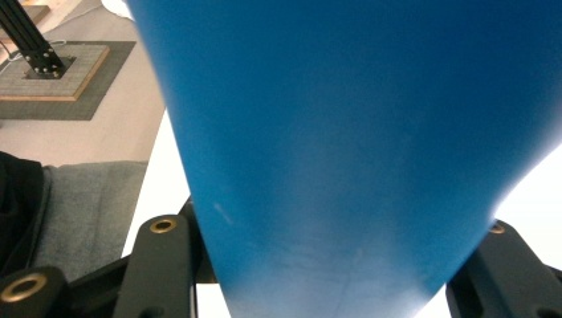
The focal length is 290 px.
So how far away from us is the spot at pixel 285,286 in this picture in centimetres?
7.0 centimeters

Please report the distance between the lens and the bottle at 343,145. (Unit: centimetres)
4.2 centimeters

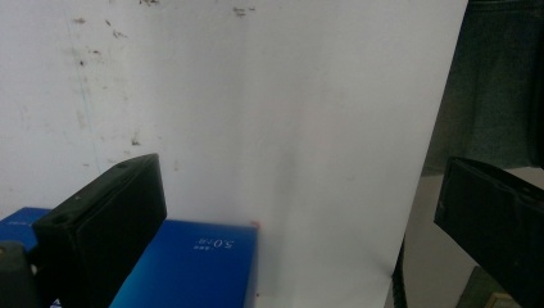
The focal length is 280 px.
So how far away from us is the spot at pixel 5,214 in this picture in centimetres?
28.9 centimeters

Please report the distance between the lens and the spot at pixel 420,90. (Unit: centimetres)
22.1 centimeters

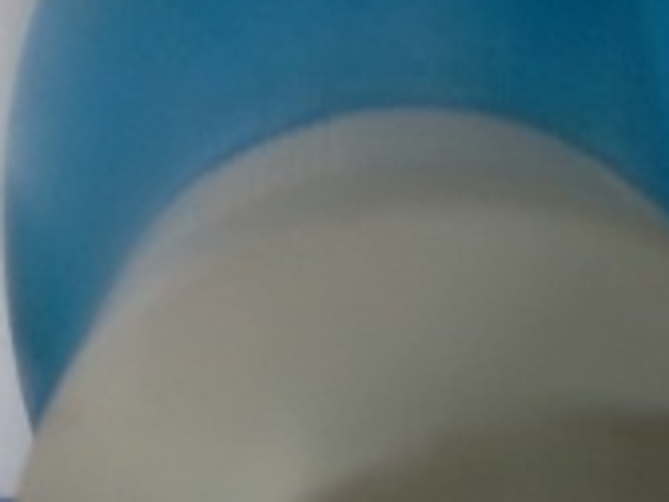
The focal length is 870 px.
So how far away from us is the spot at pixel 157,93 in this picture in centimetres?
8.6 centimeters

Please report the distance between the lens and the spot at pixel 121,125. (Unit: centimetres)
8.7 centimeters

